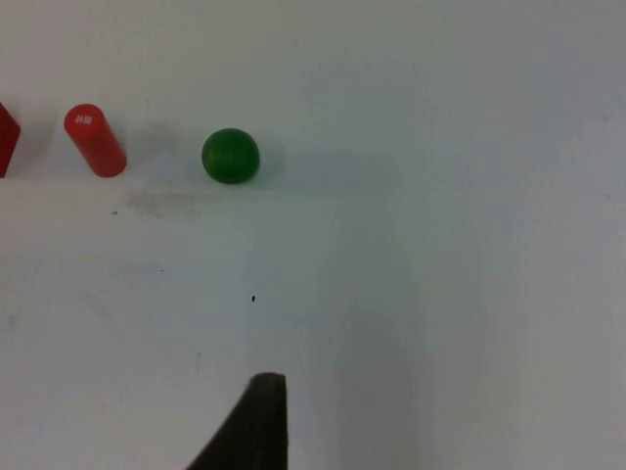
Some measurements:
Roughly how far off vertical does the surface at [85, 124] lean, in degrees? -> Approx. 84 deg.
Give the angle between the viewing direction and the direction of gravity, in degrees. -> Approx. 25 deg.
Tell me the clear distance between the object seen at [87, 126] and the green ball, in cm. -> Approx. 6 centimetres.
